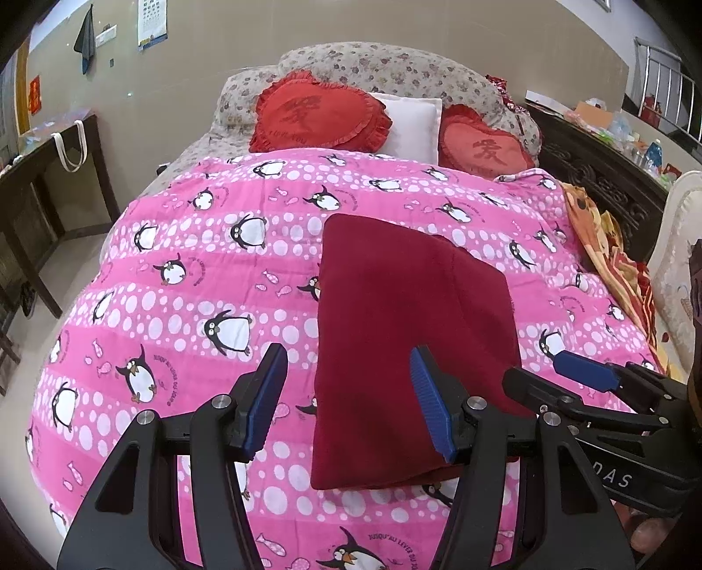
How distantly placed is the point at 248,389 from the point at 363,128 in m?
0.74

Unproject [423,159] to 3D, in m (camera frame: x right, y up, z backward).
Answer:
(0.238, 0.401, -0.762)

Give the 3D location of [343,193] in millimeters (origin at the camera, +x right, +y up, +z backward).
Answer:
(-6, 135, -376)

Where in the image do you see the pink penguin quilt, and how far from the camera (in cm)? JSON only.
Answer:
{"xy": [184, 281], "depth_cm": 27.6}

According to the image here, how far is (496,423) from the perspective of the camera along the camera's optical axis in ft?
0.21

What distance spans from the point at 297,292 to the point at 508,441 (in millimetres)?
264

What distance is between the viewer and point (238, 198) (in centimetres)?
35.0

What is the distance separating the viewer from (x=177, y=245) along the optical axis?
0.31 m

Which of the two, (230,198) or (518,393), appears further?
(230,198)

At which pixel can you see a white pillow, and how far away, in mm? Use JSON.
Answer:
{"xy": [413, 123], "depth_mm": 725}

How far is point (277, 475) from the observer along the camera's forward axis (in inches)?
6.77

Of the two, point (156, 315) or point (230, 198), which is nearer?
point (156, 315)

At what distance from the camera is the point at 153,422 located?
5.9cm

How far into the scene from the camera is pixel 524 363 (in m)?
0.25

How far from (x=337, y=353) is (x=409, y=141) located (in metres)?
0.75

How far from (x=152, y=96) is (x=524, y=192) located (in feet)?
5.35

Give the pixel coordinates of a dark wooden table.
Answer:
[40, 176]

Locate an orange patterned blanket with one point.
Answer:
[614,246]

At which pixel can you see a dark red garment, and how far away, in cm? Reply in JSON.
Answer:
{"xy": [408, 333], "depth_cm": 19.6}

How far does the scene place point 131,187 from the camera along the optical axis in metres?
1.18

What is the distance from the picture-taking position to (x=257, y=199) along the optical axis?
0.35m

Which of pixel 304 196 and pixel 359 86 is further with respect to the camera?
pixel 359 86
